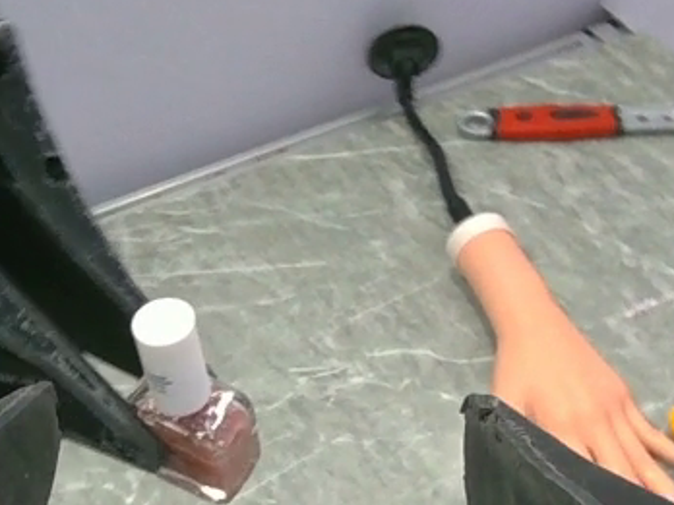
Camera-to-surface at (x=463, y=99) range, in inches? Just the number.
=> 30.8
Pick the nearer of the surface at (x=245, y=182) and the surface at (x=537, y=10).
=> surface at (x=245, y=182)
Depth estimate for the surface at (x=310, y=246), please. Measure in inches. Just the number.
=> 26.4
Give the depth of the surface at (x=6, y=416) relative to the camera. Measure in inches. Just the number.
=> 4.8
What's the distance from my viewpoint to the surface at (x=303, y=130), in inches? Just the number.
=> 32.3
